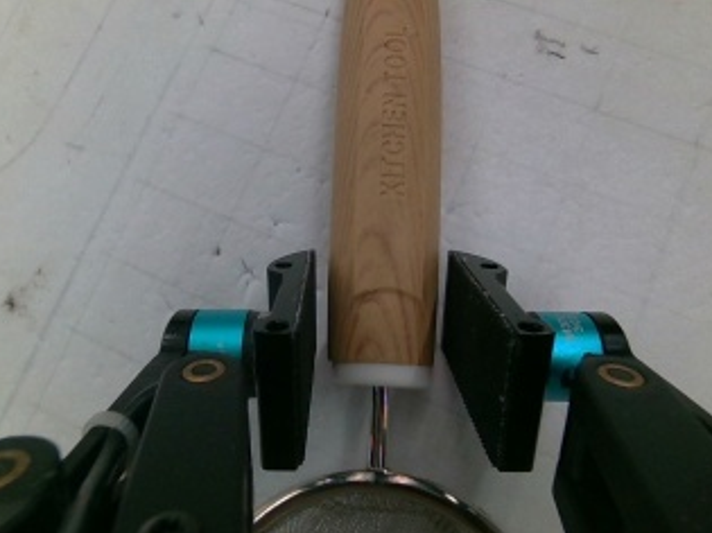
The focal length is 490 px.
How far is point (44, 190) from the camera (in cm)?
12.4
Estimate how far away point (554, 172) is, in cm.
11.6
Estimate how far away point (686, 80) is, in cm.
11.8
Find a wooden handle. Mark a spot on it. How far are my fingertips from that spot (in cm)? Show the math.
Where the fingertips would meet: at (379, 296), depth ≈ 11.2 cm
Wooden handle: at (385, 193), depth ≈ 9.9 cm
Forward = object depth - fingertip depth = 9.9 - 11.2 = -1.3 cm
Right of the fingertips ≈ 0.0 cm
Down from the fingertips ≈ -2.2 cm
Total distance = √(forward² + right² + down²) = √((-1.3)² + 0.0² + (-2.2)²) = 2.6 cm
